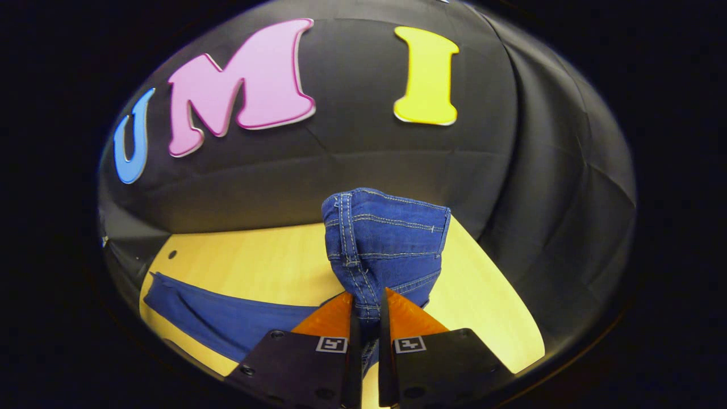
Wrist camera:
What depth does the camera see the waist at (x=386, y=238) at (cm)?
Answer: approximately 14.5 cm
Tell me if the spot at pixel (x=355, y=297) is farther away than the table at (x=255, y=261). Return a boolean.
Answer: false
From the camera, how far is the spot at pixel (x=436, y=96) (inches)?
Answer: approximately 12.0 in
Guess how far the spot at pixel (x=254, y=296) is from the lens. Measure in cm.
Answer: approximately 30.3 cm
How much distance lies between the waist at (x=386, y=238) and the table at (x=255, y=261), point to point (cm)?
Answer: approximately 41.2 cm
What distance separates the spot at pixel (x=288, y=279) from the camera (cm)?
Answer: approximately 35.4 cm
